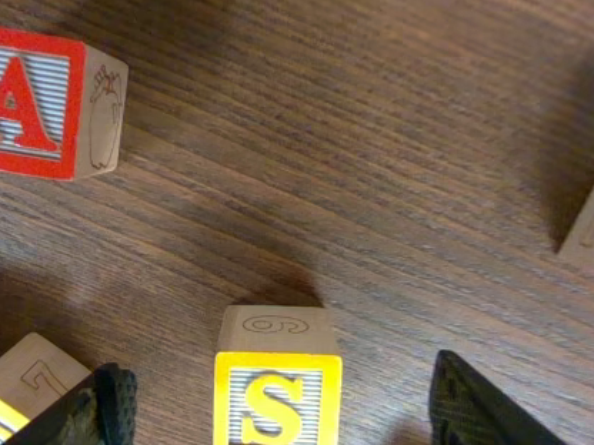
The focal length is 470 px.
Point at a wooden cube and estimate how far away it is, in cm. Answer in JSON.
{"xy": [276, 360], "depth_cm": 11.2}
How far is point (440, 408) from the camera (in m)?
0.083
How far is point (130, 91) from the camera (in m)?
0.132
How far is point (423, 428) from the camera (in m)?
0.150
